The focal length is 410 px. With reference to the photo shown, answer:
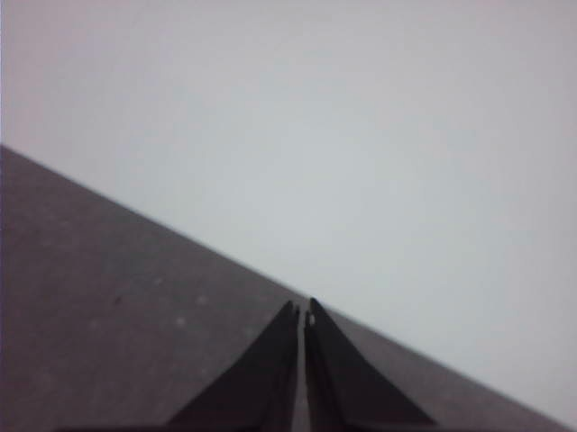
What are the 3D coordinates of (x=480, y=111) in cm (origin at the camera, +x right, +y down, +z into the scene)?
(32.2, -18.6, 73.3)

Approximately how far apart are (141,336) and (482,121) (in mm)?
653

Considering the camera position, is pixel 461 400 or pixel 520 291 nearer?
pixel 461 400

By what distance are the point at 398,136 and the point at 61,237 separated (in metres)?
0.552

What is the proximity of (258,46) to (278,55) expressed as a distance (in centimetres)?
3.5

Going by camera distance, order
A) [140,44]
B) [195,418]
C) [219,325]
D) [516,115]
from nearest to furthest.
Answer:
[195,418] → [219,325] → [140,44] → [516,115]

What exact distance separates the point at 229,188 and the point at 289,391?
0.658m

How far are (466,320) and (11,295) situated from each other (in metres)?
0.797

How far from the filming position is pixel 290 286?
80.8 centimetres

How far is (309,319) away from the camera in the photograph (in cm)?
11.2

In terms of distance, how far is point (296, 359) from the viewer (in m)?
0.110

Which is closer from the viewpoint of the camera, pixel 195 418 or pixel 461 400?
pixel 195 418

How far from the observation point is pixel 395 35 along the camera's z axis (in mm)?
685

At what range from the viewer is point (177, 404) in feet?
1.275

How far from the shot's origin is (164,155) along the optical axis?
71.4cm

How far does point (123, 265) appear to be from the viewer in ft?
1.821

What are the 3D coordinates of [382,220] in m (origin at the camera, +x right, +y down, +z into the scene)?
(0.158, 0.009, 0.784)

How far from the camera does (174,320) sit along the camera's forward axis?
0.507m

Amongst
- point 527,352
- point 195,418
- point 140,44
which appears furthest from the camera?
point 527,352

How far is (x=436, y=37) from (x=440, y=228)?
344 millimetres

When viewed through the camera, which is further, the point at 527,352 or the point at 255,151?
the point at 527,352

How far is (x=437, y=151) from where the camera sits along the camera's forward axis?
2.465ft

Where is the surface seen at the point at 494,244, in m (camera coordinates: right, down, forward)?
(0.386, 0.058, 0.817)
